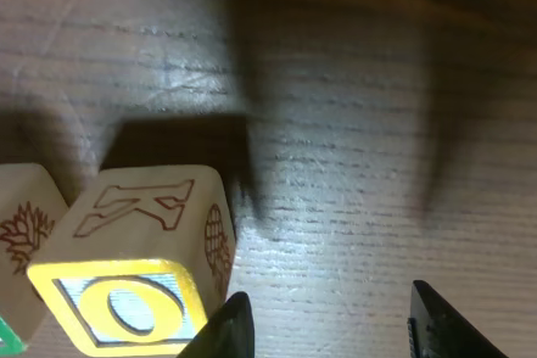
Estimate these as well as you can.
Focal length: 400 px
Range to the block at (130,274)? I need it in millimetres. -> 72 millimetres
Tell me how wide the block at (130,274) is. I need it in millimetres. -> 40 millimetres
